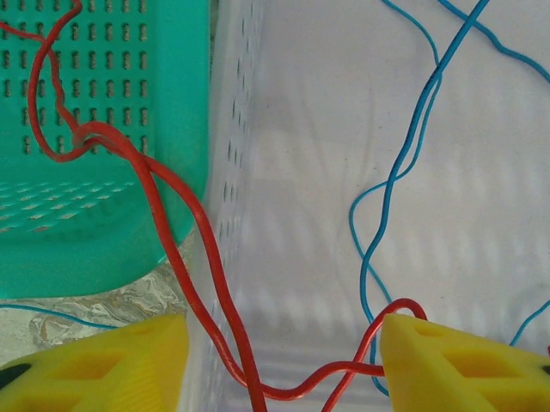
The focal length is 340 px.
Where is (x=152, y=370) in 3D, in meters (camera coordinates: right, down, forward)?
(-0.027, 0.035, 0.072)

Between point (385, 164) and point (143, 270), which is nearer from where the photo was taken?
point (143, 270)

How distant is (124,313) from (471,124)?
223 millimetres

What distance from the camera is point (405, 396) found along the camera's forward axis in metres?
0.08

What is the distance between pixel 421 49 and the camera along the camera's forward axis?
0.615 ft

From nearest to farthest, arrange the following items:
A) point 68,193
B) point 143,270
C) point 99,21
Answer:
point 143,270, point 68,193, point 99,21

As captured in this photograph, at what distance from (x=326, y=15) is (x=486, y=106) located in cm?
10.4

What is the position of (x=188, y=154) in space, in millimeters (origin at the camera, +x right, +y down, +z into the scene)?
(-22, -13, 82)

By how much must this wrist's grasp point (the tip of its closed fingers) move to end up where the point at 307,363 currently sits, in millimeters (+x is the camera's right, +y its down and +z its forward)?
(15, 55, 99)

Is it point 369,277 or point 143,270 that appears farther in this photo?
point 369,277

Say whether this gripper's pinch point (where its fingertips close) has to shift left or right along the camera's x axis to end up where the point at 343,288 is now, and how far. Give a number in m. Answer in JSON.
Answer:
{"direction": "right", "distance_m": 0.035}

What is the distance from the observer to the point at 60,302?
0.19 metres

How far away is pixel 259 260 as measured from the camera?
0.615 ft

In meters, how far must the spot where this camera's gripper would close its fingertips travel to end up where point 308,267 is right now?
0.10

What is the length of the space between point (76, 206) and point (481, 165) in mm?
204

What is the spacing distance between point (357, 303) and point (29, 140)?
0.659 ft

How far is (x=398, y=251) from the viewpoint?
19.1cm

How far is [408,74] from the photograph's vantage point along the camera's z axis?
0.19 metres

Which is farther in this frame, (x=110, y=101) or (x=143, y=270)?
(x=110, y=101)

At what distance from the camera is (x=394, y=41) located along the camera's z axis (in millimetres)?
187

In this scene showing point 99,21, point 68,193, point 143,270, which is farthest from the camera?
point 99,21

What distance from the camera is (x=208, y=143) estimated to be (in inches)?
3.25

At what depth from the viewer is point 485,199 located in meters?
0.19

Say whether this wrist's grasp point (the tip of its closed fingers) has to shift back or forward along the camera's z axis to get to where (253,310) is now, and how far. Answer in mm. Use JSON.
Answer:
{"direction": "forward", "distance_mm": 95}

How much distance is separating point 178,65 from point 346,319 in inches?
6.30

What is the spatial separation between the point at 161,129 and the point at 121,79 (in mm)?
122

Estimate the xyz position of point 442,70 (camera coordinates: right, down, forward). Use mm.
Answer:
(92, -77, 188)
